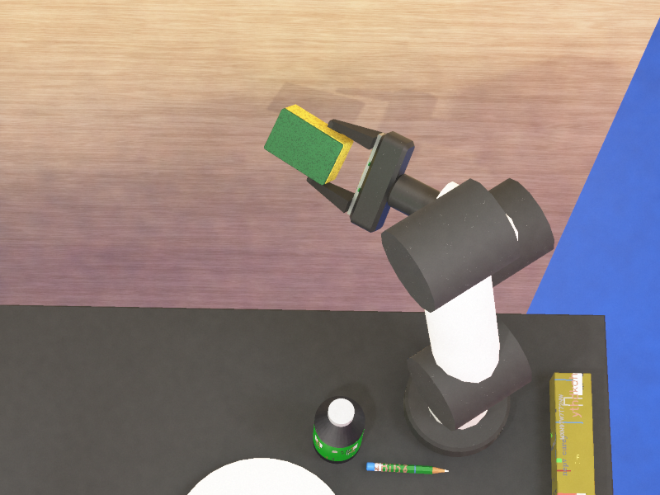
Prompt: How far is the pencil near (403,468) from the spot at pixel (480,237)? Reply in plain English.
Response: Straight-line distance, the pencil near (403,468) to the spot at pixel (480,237): 0.46 meters.

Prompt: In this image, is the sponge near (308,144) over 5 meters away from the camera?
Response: No.

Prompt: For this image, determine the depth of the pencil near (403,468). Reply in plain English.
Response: The camera is separated from the pencil near (403,468) by 2.12 meters.

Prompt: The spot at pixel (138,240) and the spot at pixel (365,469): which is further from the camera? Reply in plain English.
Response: From the camera's viewpoint, the farther of the spot at pixel (138,240) and the spot at pixel (365,469) is the spot at pixel (138,240).

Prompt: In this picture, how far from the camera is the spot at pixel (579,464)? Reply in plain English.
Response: From the viewpoint of this photo, the spot at pixel (579,464) is 2.10 meters away.

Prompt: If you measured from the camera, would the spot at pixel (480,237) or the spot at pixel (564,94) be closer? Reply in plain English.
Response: In the depth comparison of the spot at pixel (480,237) and the spot at pixel (564,94), the closer one is the spot at pixel (480,237).

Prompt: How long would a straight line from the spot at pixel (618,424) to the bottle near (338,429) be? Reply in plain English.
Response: Straight-line distance, the spot at pixel (618,424) to the bottle near (338,429): 1.12 meters.

